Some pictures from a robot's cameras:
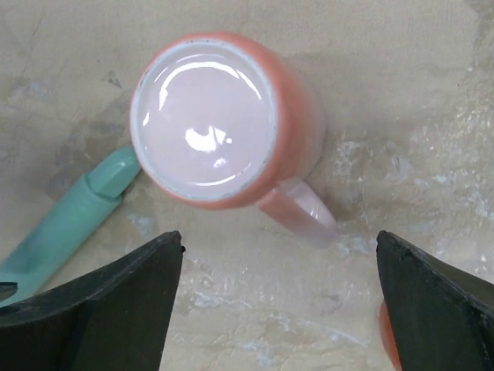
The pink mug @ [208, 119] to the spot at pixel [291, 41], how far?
106 millimeters.
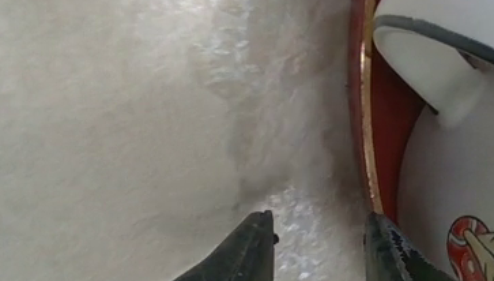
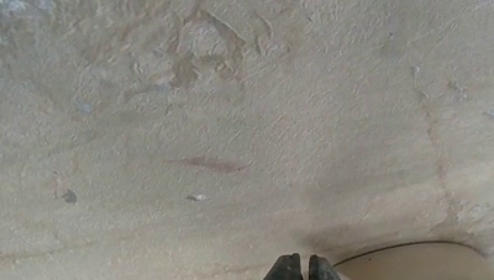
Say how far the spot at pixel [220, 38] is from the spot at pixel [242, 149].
35 millimeters.
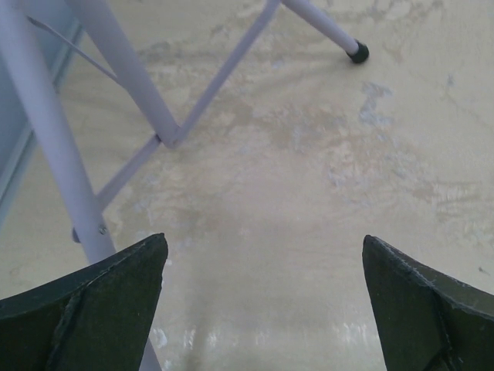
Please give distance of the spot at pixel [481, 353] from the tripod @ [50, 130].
165 millimeters.
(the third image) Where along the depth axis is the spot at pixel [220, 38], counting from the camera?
101 millimeters.
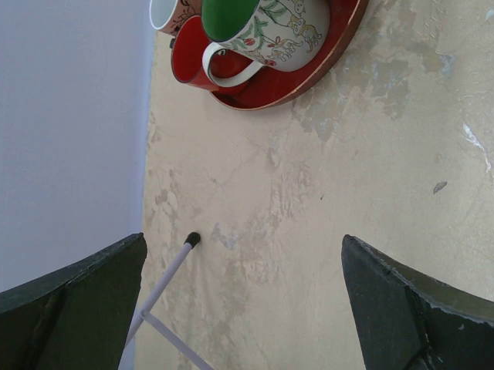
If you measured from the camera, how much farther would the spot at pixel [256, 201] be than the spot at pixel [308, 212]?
64 millimeters.
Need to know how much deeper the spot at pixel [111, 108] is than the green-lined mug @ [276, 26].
350 millimeters.
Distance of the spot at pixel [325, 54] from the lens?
378 millimeters.
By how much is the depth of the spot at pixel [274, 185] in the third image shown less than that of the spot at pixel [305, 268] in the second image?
37 millimeters.
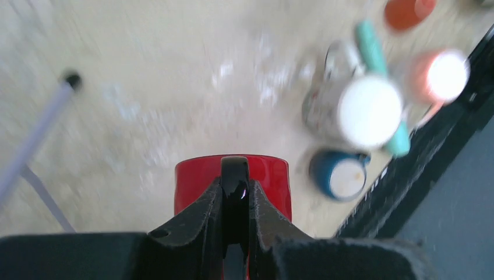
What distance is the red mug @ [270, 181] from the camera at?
160 millimeters.
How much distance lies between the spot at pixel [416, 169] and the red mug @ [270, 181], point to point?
453 millimeters.
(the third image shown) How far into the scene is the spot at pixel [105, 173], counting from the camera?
129 millimeters.
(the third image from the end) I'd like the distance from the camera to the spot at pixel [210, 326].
257 millimeters.
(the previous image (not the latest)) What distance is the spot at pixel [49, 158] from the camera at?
614 millimeters.
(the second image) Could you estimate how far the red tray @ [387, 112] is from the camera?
170 millimeters.
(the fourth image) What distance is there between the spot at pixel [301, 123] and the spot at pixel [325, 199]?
87 millimeters.
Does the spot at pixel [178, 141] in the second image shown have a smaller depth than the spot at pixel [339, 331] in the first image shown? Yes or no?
Yes.
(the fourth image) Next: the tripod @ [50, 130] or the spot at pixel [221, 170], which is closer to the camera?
The tripod @ [50, 130].
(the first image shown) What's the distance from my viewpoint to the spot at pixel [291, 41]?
243 millimeters.
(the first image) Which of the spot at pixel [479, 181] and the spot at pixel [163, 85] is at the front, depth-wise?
The spot at pixel [163, 85].
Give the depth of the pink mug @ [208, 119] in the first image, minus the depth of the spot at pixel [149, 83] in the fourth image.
-82 millimeters.
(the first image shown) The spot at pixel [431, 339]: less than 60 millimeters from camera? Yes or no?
No.
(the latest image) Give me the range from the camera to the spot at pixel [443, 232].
518 millimeters.
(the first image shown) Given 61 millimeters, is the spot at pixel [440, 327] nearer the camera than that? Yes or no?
No.
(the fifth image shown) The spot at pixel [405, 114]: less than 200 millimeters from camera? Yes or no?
No.
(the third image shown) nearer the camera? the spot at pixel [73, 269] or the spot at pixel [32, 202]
The spot at pixel [32, 202].
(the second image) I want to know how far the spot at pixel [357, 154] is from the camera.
175 millimeters.
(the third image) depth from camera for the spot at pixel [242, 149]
129 millimeters.
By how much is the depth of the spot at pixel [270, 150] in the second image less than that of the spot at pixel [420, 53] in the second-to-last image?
138 millimeters.
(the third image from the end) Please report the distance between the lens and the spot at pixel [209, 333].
256 millimeters.
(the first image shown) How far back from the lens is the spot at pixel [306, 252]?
253 millimeters.
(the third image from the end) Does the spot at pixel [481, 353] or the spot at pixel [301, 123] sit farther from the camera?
The spot at pixel [301, 123].
